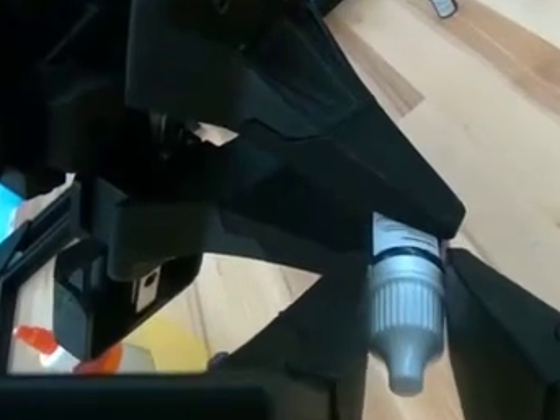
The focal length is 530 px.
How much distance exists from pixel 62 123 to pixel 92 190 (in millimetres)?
23

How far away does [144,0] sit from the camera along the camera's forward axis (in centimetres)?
10.3

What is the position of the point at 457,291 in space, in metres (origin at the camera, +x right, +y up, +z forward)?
(0.030, -0.014, 0.085)

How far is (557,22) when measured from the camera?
35.1 centimetres

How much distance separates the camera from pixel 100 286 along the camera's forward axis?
16.6 cm

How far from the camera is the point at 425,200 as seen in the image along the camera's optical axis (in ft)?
0.37

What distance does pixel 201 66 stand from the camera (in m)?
0.11

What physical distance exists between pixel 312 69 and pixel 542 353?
3.43 inches

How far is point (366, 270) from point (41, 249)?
644 millimetres

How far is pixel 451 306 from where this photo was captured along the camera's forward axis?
0.297 ft

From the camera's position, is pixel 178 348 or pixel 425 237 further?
pixel 178 348

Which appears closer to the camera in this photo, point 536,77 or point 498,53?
point 536,77

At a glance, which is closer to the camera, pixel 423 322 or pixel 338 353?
pixel 338 353

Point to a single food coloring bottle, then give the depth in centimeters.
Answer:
(407, 293), 9.6 centimeters

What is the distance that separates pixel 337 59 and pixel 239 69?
0.101 feet

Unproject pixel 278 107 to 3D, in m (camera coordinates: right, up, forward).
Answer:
(0.000, 0.022, 0.112)

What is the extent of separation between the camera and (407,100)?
0.41m

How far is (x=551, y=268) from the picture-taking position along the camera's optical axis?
10.56 inches
